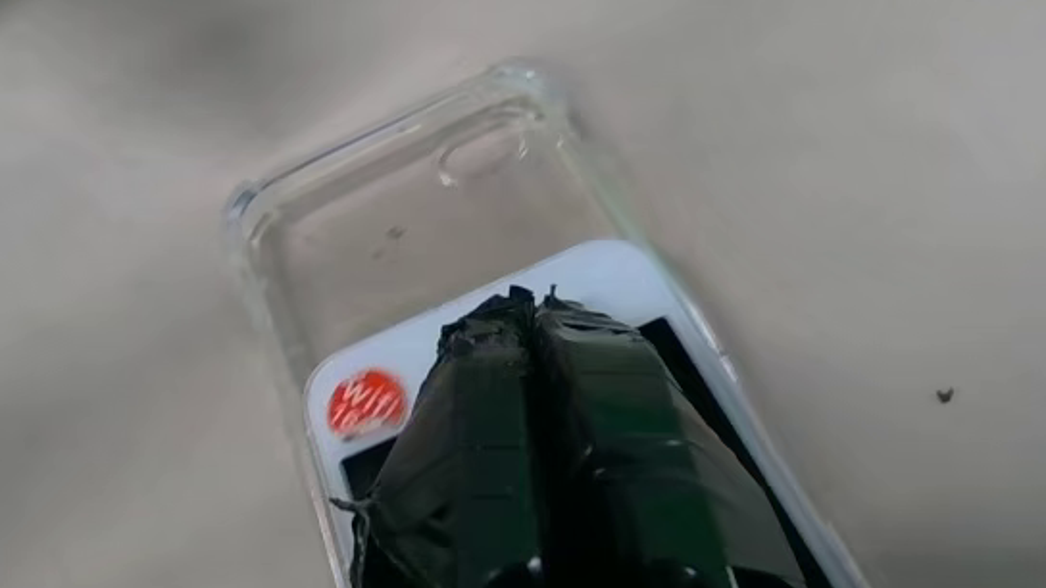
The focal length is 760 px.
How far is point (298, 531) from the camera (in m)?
0.106
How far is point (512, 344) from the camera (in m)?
0.086
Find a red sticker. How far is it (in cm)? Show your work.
Position in the image: (370, 400)
Edge pixels: (327, 412), (405, 391)
Apparent span = sqrt((405 - 327)**2 + (412 - 391)**2) = 81 px
Physical span ~ 1.1 cm
Depth = focal length * physical span / apparent span = 760 * 1.1 / 81 = 10.3 cm
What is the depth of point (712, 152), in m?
0.118
